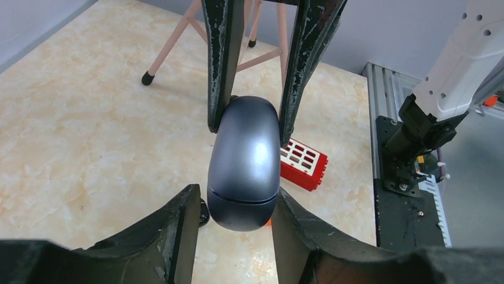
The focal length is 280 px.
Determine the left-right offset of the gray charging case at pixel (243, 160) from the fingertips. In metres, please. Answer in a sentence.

The lateral move that lines the hand up with the gray charging case at pixel (243, 160) is 0.004 m right.

